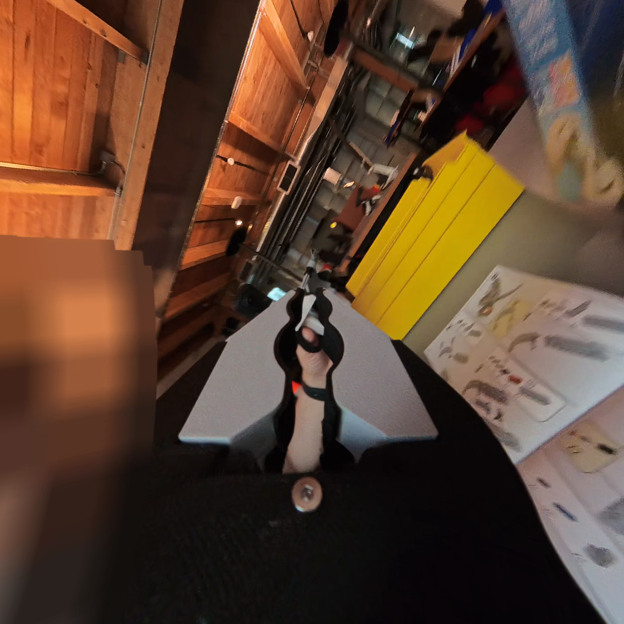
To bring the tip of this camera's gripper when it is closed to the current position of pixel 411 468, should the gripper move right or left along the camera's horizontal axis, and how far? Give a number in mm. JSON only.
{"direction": "right", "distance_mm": 24}

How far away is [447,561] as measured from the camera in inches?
1.66

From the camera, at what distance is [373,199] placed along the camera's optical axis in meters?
1.77

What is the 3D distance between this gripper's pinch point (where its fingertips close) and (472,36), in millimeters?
4435

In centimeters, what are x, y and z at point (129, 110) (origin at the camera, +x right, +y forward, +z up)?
(-176.1, 252.2, 194.0)

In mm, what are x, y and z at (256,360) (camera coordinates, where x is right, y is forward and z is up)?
(-18, 87, -16)

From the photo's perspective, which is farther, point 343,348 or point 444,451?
point 343,348

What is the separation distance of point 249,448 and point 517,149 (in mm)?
550

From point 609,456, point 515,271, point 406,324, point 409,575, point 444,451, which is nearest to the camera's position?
point 409,575

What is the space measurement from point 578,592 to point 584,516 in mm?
118

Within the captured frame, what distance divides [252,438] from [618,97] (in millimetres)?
214

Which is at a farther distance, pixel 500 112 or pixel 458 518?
pixel 500 112

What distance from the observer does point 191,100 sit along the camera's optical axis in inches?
95.11

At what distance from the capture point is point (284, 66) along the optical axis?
4.70 meters

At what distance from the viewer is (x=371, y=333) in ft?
0.32

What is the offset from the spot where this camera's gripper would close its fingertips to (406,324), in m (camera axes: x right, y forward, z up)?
(0.146, 0.248, -0.033)

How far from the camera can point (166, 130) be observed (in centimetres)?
254.3

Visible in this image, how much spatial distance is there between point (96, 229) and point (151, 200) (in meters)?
0.85

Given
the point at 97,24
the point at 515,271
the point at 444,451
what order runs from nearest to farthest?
the point at 444,451
the point at 515,271
the point at 97,24

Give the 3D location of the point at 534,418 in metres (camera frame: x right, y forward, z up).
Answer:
(0.133, 0.156, -0.064)

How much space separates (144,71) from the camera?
2379mm

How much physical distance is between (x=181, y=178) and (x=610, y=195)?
323.9cm

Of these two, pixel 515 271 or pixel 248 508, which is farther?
pixel 515 271

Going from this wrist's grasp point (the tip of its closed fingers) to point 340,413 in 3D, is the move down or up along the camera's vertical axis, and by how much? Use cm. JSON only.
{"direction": "down", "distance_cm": 4.0}

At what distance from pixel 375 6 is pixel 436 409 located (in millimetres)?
7499

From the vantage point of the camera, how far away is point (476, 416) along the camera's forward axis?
69mm

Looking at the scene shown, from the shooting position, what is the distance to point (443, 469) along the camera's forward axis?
58 mm
